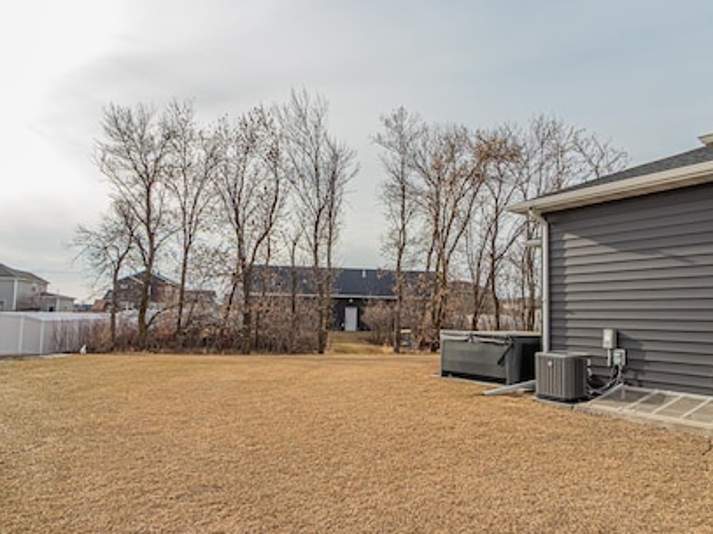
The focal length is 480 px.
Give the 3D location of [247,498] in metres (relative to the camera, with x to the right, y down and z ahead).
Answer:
(-0.71, 1.54, 3.21)

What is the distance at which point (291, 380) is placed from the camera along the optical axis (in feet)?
27.2

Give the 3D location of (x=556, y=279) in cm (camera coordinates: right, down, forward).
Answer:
(298, 18, 689)

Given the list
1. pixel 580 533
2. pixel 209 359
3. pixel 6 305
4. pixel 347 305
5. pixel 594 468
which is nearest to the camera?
pixel 580 533

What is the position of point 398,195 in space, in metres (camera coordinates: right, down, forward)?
(1.65, -2.72, 18.31)

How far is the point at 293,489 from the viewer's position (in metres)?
3.33

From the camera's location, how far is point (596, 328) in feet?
20.7

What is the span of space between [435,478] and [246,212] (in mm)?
15276

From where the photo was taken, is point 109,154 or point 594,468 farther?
point 109,154

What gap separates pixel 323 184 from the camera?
17982 millimetres

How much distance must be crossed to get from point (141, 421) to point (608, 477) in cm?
473

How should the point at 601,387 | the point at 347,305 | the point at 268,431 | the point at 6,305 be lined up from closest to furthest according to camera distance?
1. the point at 268,431
2. the point at 601,387
3. the point at 347,305
4. the point at 6,305

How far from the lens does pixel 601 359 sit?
620cm

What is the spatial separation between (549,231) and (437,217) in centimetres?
1104

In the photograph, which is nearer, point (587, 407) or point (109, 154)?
point (587, 407)

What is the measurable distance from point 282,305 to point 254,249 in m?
2.23

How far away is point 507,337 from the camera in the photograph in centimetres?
717

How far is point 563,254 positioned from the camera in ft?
22.4

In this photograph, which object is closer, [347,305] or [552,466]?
[552,466]

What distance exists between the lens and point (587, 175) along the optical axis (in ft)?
58.6

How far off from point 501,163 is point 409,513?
54.3 ft

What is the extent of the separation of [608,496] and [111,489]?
3382 mm

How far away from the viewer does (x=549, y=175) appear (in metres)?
18.2
